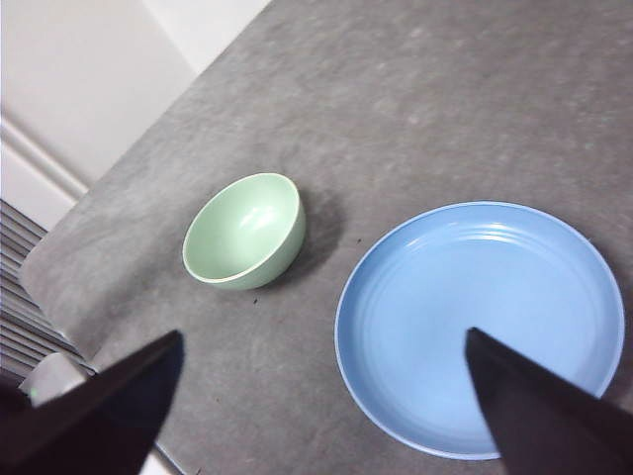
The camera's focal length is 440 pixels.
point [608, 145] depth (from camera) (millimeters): 383
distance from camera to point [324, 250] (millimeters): 456
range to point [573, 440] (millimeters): 78
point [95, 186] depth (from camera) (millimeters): 775
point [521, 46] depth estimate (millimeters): 508
